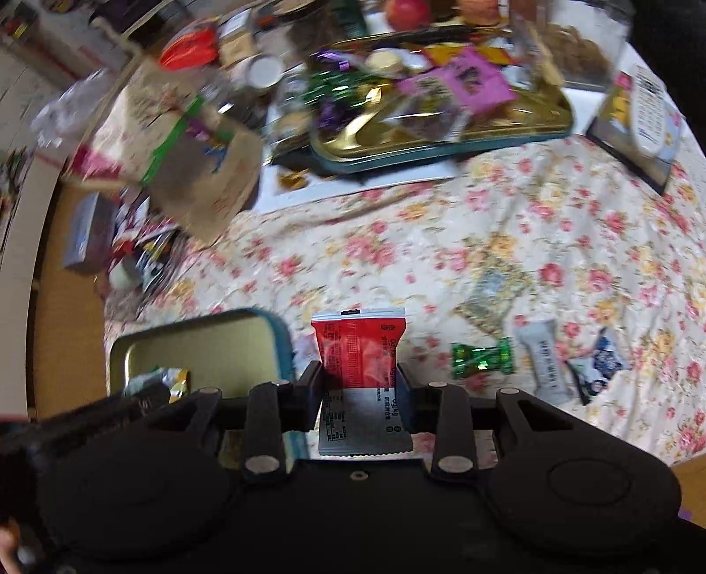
Q1. Relative to the camera, is the blue packet at pixel (x=598, y=369) farther off than the brown paper bag at pixel (x=198, y=177)?
A1. Nope.

Q2. Calculate the distance from the green candy at pixel (x=483, y=356) to the grey bar at pixel (x=545, y=357). Answer in a sentence.
A2. Measured point to point, the green candy at pixel (x=483, y=356) and the grey bar at pixel (x=545, y=357) are 5.7 cm apart.

Q3. Along the viewing direction, how far away is pixel (x=237, y=48)? Answer in a sentence.
A3. Along the camera's viewing axis, pixel (x=237, y=48) is 41.3 cm out.

Q4. What depth would a depth sensor at the camera report for the patterned packet at pixel (x=494, y=296)? Answer in a sentence.
A4. The distance between the lens and the patterned packet at pixel (x=494, y=296) is 28.3 cm.

